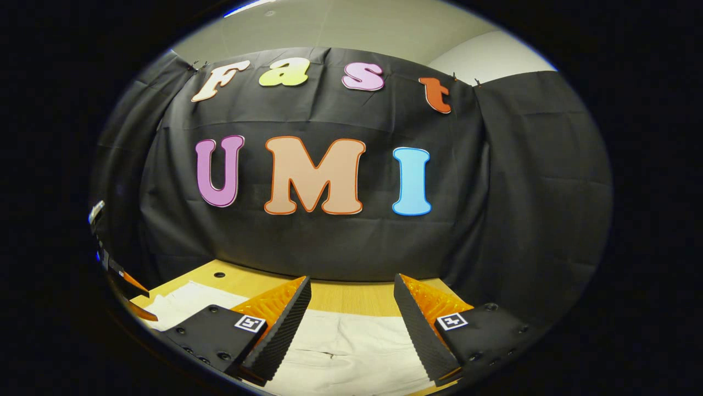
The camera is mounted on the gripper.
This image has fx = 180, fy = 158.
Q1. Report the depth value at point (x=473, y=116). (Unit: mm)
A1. 720

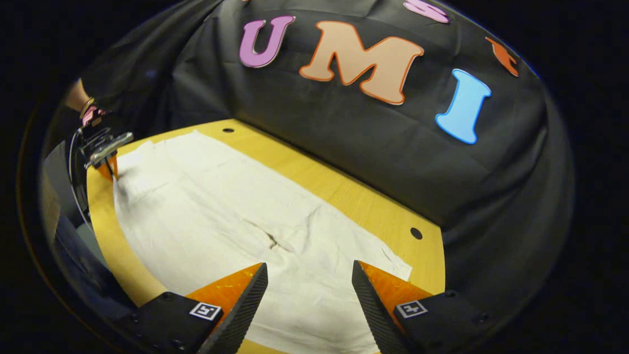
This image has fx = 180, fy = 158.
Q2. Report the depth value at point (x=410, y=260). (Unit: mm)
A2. 379

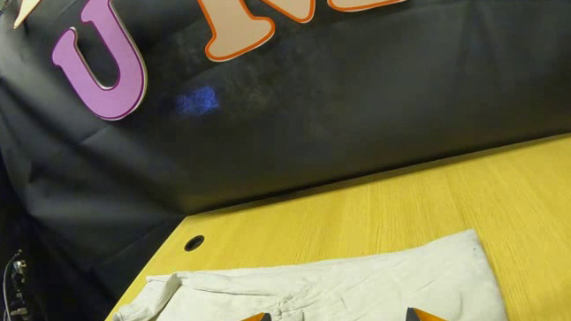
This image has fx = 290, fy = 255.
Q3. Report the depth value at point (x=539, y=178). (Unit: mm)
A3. 325

